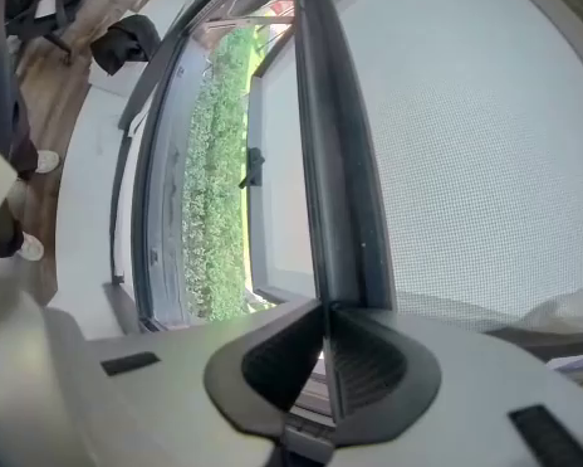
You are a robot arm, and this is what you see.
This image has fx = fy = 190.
In this picture, how far from the camera is pixel [292, 270]? Tell me briefly.
Maybe 0.481 m.
Could you tell me how far apart pixel [292, 270] and pixel [437, 246] really are? Tell me briefly.
Around 0.340 m.
I'd like the distance from the camera to pixel [182, 53]. Tell me briefly.
Estimated at 0.384 m.
What is the Euclidean distance between pixel [171, 74] and pixel [414, 213]? Tell me briefly.
About 0.660 m, straight-line.
Depth to pixel [403, 185], please. Tell me briefly.
0.241 m.
distance from camera to pixel [171, 74]? Tell me briefly.
Approximately 0.377 m.
distance camera pixel [437, 246]
Tell me briefly.
Around 0.209 m.
In this picture, how far from the camera is pixel [459, 164]? Tell me briefly.
Roughly 0.174 m.
